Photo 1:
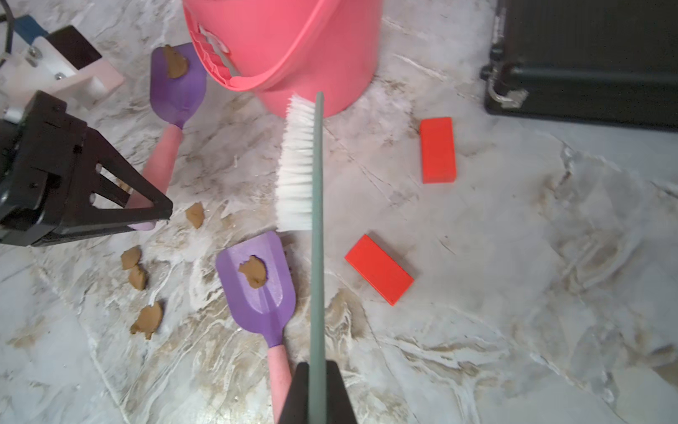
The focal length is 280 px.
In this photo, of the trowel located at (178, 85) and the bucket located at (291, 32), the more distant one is the trowel.
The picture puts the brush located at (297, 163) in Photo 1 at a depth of 4.8 inches.
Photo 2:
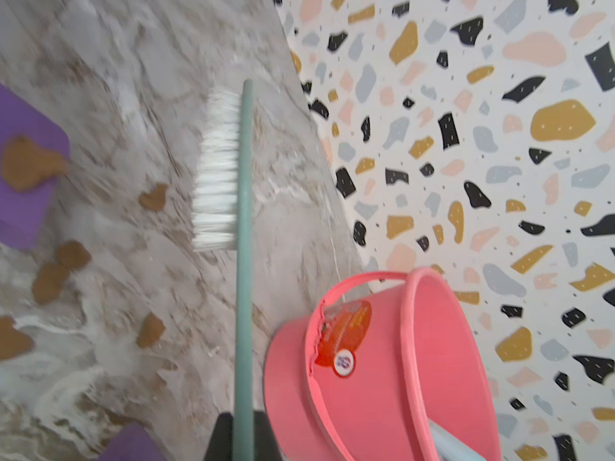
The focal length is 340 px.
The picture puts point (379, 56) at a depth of 25.9 inches.
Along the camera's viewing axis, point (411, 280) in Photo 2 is 13.0 inches out.
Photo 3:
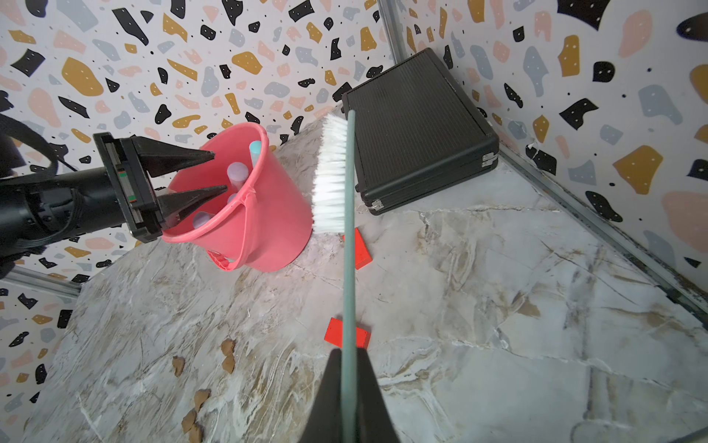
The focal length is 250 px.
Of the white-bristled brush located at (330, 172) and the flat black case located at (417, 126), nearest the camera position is the white-bristled brush.
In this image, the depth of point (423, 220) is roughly 15.3 inches.
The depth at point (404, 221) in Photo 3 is 15.8 inches.
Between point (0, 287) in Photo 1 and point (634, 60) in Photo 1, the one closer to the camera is point (634, 60) in Photo 1.
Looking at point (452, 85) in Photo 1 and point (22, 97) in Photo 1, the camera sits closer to point (22, 97) in Photo 1.
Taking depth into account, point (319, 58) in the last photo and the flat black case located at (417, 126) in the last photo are 14.2 inches apart.
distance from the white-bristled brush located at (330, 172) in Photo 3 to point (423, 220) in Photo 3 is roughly 11.6 inches
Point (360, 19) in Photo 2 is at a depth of 26.0 inches.
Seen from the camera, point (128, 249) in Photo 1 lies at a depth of 12.3 inches.
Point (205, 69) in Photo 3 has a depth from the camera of 21.9 inches.
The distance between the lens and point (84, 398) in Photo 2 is 9.0 inches.
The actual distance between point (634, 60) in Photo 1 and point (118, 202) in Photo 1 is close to 16.6 inches.
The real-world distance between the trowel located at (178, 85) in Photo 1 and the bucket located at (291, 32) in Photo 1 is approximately 5.8 inches.
